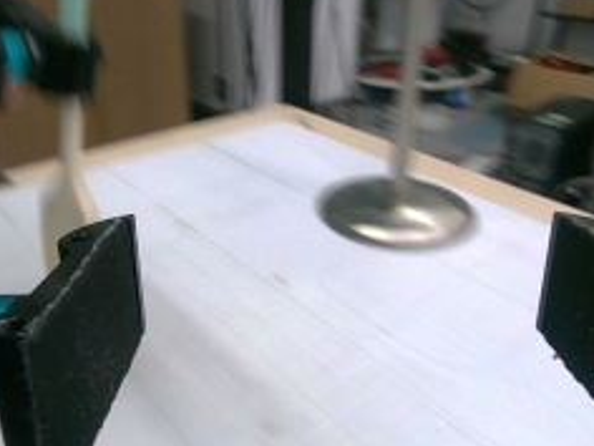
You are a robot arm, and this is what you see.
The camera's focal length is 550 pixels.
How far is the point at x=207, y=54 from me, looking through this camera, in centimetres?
234

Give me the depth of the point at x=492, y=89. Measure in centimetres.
332

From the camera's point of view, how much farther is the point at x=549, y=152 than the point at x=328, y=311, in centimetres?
128

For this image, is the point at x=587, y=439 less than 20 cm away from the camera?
Nope

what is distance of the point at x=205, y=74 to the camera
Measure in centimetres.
240

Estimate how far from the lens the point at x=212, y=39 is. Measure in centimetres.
228

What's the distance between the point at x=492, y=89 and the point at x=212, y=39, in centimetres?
184

